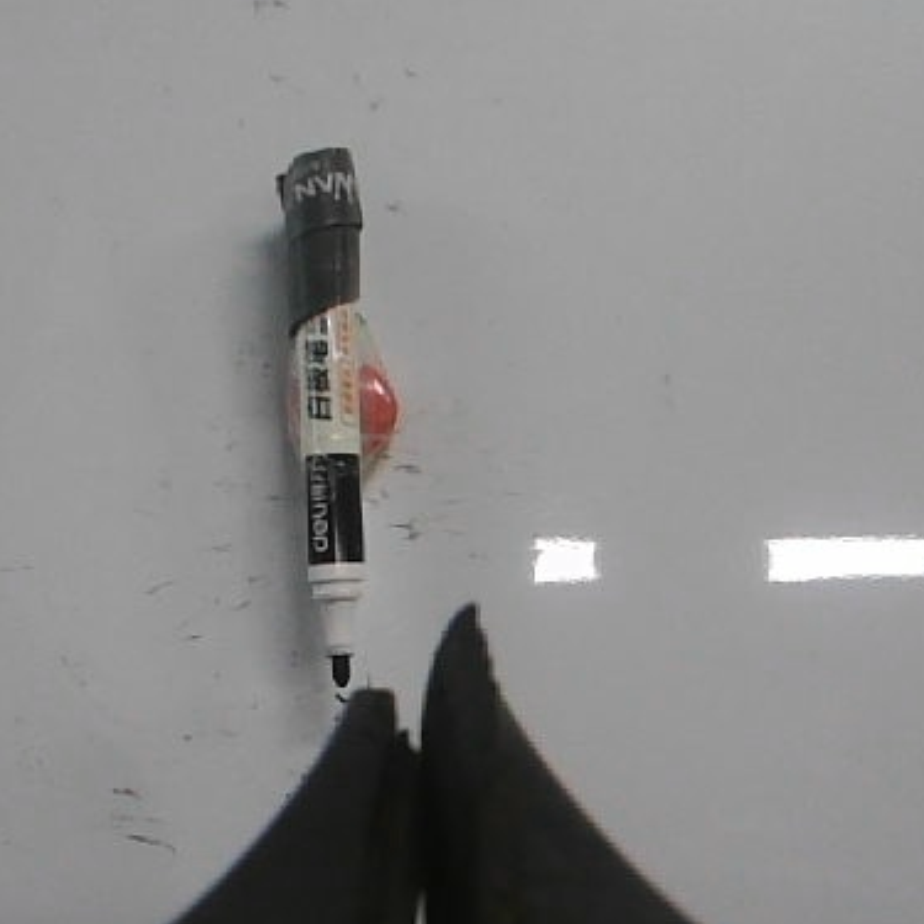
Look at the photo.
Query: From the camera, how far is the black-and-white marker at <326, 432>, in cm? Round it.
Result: I'd say 31 cm.
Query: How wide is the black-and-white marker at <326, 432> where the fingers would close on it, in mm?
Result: Roughly 16 mm.
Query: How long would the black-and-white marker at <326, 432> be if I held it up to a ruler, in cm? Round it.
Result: I make the black-and-white marker at <326, 432> about 13 cm.
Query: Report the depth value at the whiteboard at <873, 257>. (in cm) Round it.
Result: The camera is 34 cm from the whiteboard at <873, 257>.
